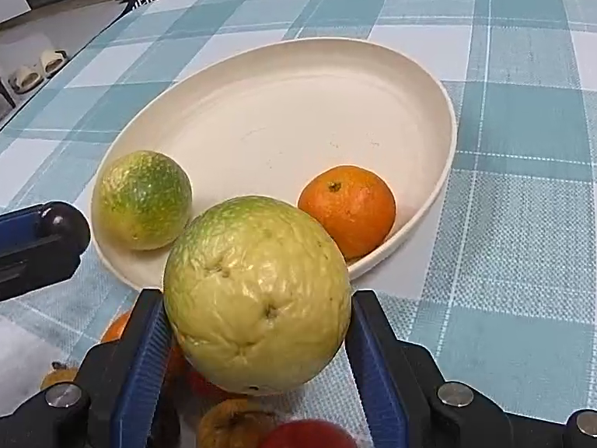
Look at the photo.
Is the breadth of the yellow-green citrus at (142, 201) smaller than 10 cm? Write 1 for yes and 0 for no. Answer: 1
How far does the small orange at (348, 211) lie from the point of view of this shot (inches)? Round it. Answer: 8 in
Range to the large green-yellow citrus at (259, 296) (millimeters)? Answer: 102 mm
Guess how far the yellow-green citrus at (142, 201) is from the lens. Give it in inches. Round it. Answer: 9 in
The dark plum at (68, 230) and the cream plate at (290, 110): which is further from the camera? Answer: the cream plate
